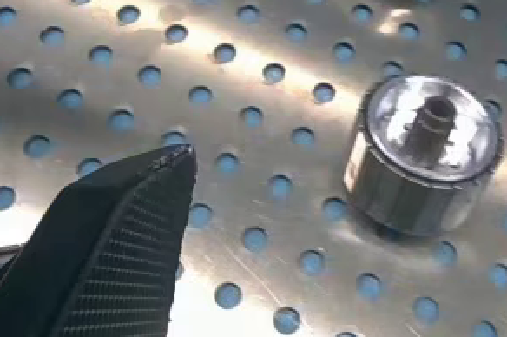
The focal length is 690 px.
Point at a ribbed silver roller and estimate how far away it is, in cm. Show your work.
Pixel: (427, 141)
Edges: (383, 225), (454, 84)
Span in pixels = √((454 − 383)² + (225 − 84)²) = 158 px
Physical span ≈ 4.1 cm
Depth = focal length × physical span / span in pixels = 690 × 4.1 / 158 = 17.9 cm
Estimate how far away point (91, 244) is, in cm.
6.9
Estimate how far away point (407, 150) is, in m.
0.165
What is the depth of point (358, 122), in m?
0.173
